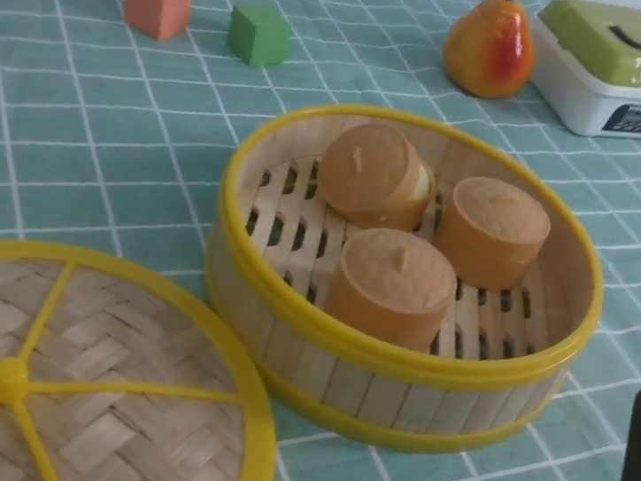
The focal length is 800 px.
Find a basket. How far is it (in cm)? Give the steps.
Pixel: (441, 400)
Endpoints: (220, 193), (567, 367)
Apparent size = √((567 - 220)² + (367 - 193)²) = 388 px
True size ≈ 19.3 cm
Depth = focal length × true size / apparent size = 800 × 19.3 / 388 = 39.8 cm
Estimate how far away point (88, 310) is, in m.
0.367
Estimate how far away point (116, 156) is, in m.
0.496
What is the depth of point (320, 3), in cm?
76.4
